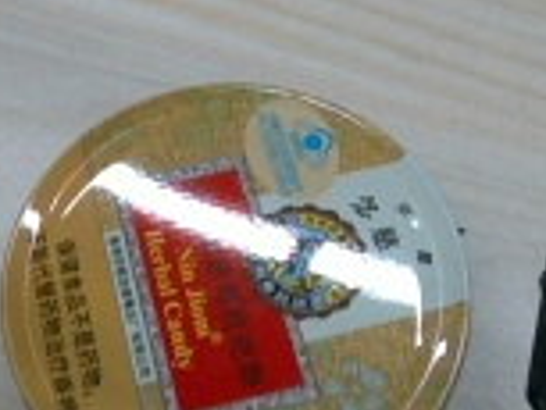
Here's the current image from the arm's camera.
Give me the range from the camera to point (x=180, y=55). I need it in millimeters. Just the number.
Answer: 163
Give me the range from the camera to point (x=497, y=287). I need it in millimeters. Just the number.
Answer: 142
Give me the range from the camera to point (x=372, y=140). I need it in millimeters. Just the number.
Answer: 126
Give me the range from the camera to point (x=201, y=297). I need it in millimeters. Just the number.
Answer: 113
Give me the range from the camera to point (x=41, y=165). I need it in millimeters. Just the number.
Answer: 150
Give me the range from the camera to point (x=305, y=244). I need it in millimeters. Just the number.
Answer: 118
